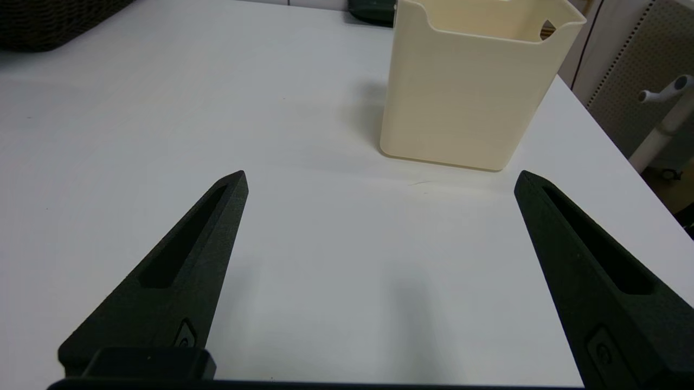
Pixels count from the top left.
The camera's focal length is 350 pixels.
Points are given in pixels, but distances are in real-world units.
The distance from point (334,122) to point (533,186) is 26 centimeters.
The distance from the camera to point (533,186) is 12 centimeters.
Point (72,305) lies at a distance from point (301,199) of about 16 centimeters.
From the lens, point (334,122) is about 36 centimeters away.
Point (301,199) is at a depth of 28 centimeters.
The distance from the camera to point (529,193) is 12 centimeters.
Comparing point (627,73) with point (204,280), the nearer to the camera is point (204,280).
